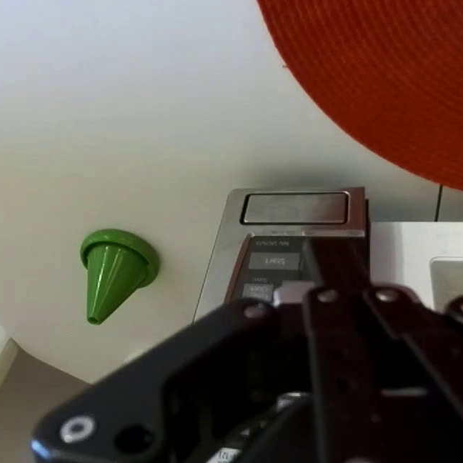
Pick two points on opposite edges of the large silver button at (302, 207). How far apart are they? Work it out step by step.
Actual size ≈ 6.4 cm
Endpoints: (243, 209), (347, 207)
Size in pixels = √((347 − 243)² + (209 − 207)²) = 104 px
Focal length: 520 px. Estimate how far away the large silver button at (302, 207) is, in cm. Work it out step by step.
Depth = focal length × actual size / size in pixels = 520 × 6.4 / 104 = 32.0 cm
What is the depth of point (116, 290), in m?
0.43
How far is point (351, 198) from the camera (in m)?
0.32
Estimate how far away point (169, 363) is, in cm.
10.1
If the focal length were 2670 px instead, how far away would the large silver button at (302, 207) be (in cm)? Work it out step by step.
Depth = focal length × actual size / size in pixels = 2670 × 6.4 / 104 = 164.3 cm
